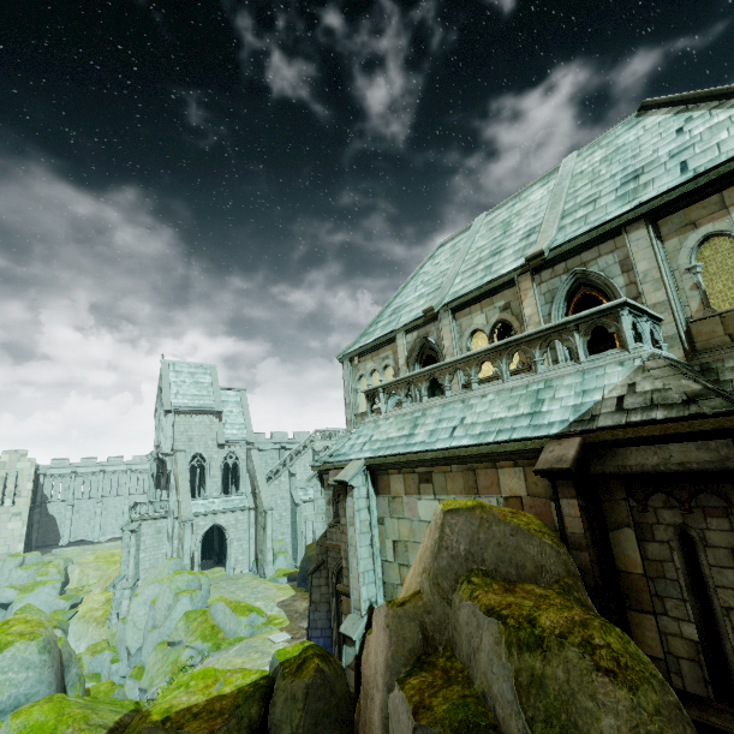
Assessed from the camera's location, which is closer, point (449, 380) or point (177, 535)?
point (449, 380)

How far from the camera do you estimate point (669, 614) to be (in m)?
6.20

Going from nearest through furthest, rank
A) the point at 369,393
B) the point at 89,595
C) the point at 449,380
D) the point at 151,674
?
the point at 449,380
the point at 369,393
the point at 151,674
the point at 89,595

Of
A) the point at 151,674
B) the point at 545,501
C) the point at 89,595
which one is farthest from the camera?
the point at 89,595

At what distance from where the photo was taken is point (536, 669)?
4402 mm

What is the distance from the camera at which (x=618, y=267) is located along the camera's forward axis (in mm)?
10153

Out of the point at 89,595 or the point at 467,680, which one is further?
the point at 89,595

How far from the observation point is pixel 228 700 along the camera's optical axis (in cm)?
750

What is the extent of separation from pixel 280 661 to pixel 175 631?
20001 mm

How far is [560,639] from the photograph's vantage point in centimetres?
448

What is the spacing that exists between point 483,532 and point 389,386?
753 cm

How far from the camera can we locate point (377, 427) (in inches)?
527

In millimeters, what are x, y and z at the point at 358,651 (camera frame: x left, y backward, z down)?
(233, -10664, 7946)

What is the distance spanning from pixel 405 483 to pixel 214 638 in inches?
735

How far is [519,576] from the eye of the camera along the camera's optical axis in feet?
20.2

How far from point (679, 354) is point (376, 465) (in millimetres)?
8316

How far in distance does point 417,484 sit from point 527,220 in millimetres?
10725

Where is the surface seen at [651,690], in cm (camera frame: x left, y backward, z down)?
(-292, -391, 332)

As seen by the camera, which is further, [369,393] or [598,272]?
[369,393]

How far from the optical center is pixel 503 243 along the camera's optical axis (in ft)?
48.5

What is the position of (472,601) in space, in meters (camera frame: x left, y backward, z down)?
(-1.55, -5.59, 3.43)

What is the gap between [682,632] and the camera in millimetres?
6060

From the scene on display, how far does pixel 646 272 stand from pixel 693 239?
3.55ft
